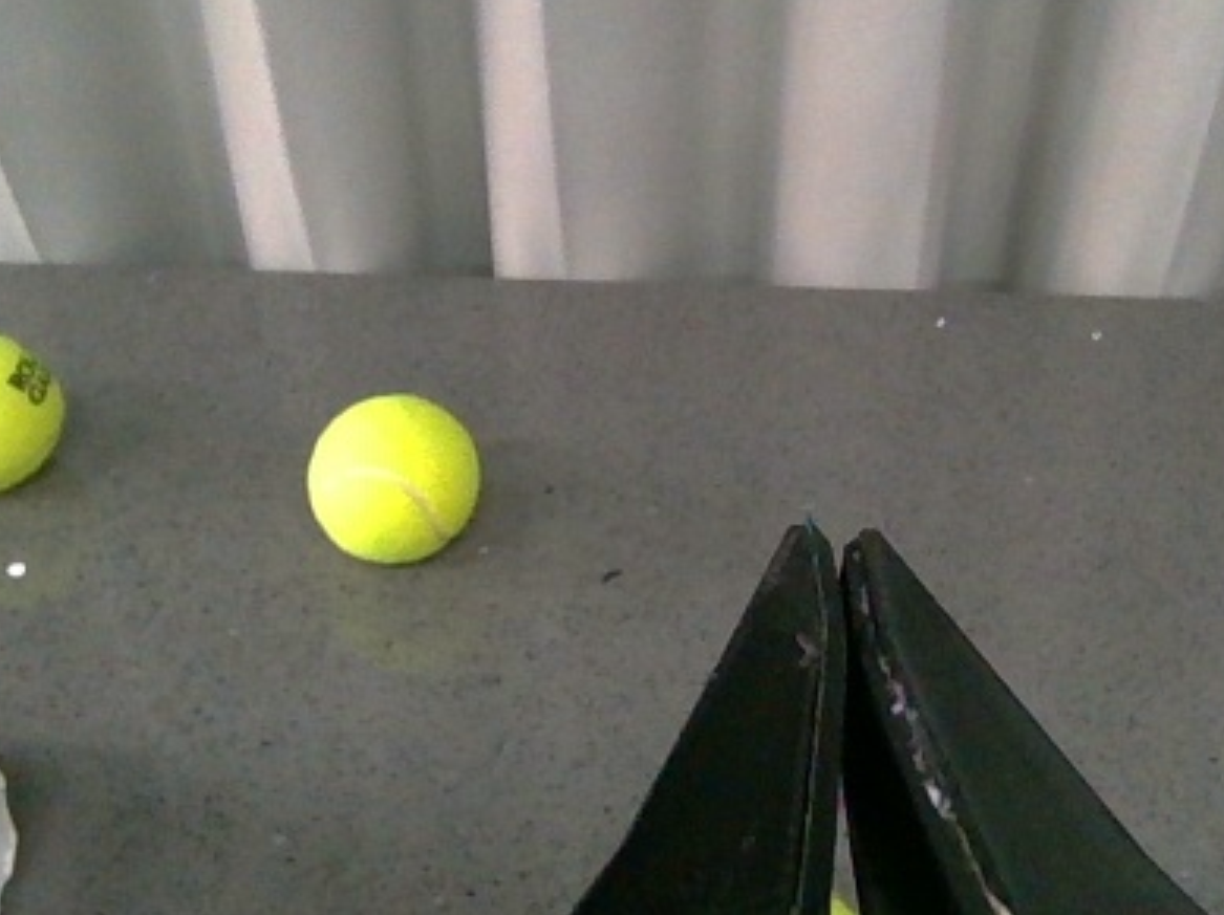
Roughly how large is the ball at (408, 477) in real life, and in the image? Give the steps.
Physical span ≈ 6.6 cm
Edges: (309, 477), (479, 477)
Span in pixels = 479 - 309 = 170 px
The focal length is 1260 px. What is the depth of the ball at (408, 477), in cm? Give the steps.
Distance = focal length * physical span / span in pixels = 1260 * 6.6 / 170 = 48.9 cm
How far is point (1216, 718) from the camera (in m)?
0.456
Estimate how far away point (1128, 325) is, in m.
0.682
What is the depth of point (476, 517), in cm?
53.7
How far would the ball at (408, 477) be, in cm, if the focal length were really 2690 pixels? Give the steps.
Distance = focal length * physical span / span in pixels = 2690 * 6.6 / 170 = 104.4 cm
